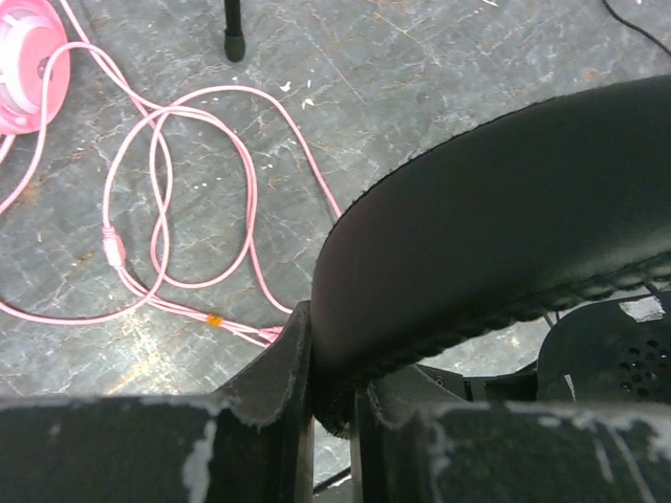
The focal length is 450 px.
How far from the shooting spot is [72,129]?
37.1 centimetres

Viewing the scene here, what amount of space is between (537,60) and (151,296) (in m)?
0.465

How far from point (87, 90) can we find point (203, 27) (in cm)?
11.4

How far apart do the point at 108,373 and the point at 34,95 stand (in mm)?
217

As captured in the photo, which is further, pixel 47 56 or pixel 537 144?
pixel 47 56

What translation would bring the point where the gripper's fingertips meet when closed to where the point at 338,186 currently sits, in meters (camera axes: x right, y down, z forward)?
(0.004, -0.081, 0.280)

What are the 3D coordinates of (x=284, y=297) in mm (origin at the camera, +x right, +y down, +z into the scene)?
(-46, 41, 412)

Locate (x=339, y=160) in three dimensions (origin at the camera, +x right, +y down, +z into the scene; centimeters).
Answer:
(0.4, -8.6, 43.1)

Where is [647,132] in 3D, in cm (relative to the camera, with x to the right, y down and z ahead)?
(4.2, -1.6, 6.0)

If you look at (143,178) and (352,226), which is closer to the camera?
(352,226)

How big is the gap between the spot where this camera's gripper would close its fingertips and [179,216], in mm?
280

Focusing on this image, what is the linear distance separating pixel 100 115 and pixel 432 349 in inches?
15.51

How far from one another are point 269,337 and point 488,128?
34.8 cm

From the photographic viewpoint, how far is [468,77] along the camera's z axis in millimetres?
471

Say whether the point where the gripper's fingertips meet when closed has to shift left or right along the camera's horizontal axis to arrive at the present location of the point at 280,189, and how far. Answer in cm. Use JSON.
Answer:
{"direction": "left", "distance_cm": 4.9}

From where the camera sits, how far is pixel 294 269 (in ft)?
1.362

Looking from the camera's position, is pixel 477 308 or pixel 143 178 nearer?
pixel 477 308

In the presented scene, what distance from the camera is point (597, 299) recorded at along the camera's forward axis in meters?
0.060

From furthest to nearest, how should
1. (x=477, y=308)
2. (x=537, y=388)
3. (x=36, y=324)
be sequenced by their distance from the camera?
(x=36, y=324), (x=537, y=388), (x=477, y=308)

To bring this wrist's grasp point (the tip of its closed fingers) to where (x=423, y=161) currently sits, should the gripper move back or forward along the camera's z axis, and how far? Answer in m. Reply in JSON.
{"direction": "back", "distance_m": 0.070}

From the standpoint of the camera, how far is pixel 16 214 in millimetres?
358

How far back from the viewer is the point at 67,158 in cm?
36.9

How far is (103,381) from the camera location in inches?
14.58

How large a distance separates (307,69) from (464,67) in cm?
16.9

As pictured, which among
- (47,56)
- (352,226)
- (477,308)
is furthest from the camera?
(47,56)

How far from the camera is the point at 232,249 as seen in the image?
40.1 centimetres

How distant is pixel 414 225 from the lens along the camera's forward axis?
74 mm
